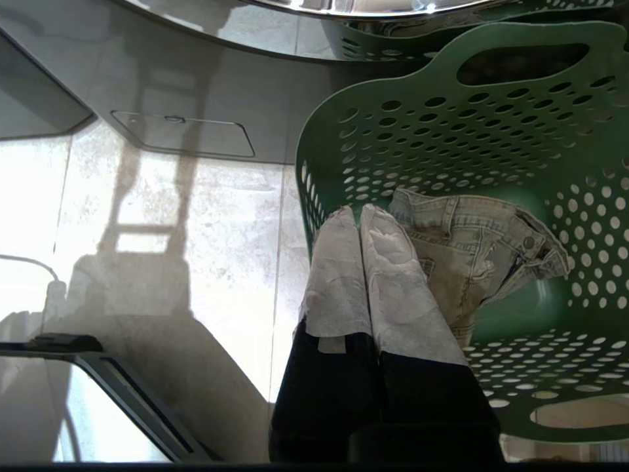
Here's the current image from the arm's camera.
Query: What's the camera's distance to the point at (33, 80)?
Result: It's roughly 53 cm from the lens.
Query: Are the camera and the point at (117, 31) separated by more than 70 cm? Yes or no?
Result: no
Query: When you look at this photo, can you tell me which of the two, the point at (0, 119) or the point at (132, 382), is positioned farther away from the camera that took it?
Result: The point at (0, 119) is farther.
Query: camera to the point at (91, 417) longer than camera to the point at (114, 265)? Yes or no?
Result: no
